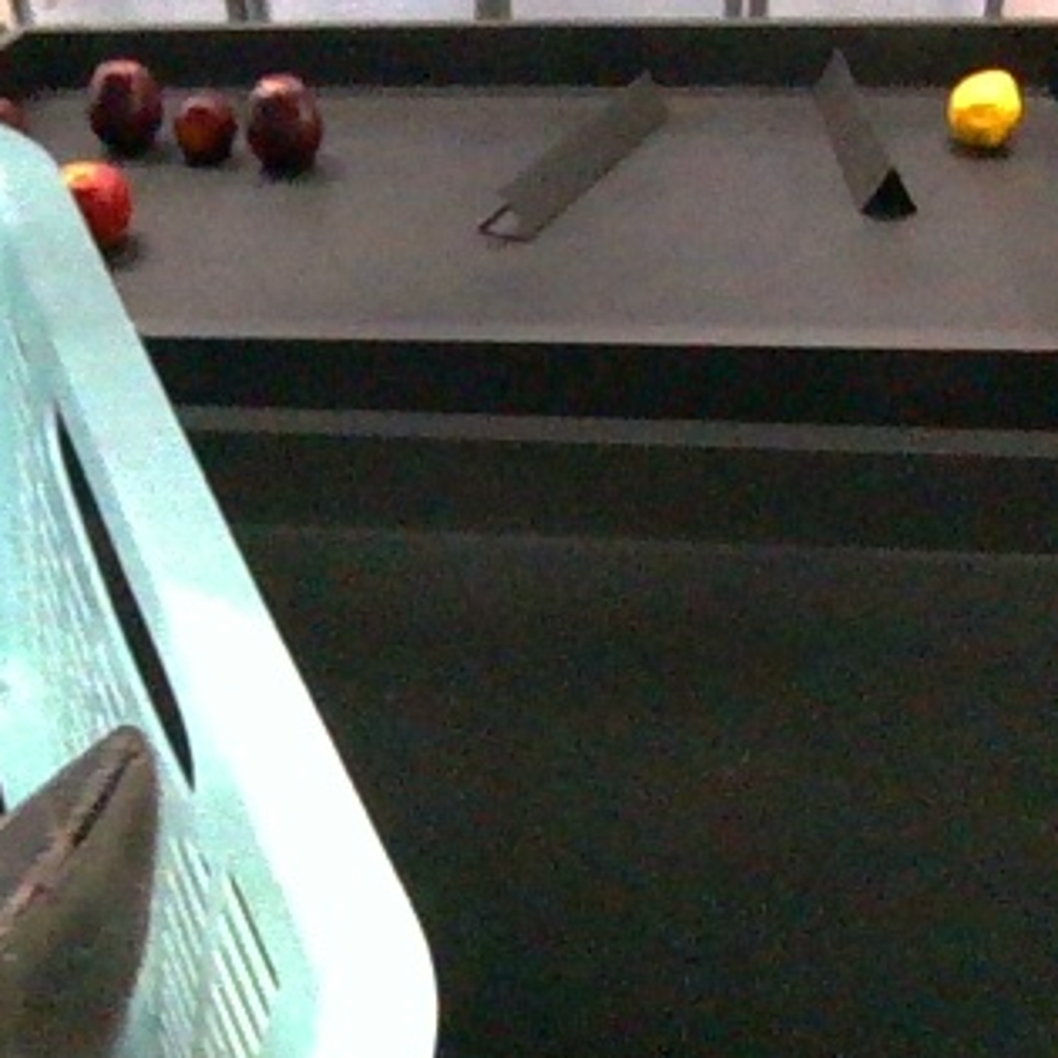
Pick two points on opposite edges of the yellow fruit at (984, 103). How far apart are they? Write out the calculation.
True size ≈ 8.6 cm
Edge pixels: (984, 68), (984, 156)
Size in the image = 156 - 68 = 88 px
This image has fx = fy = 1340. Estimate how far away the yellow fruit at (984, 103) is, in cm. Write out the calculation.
Distance = focal length · true size / size in the image = 1340 · 8.6 / 88 = 131.0 cm
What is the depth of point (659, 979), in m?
0.554
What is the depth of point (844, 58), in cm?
149.0
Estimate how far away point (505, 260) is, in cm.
113.7
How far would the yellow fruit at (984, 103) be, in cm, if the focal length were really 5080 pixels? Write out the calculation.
Distance = focal length · true size / size in the image = 5080 · 8.6 / 88 = 496.5 cm
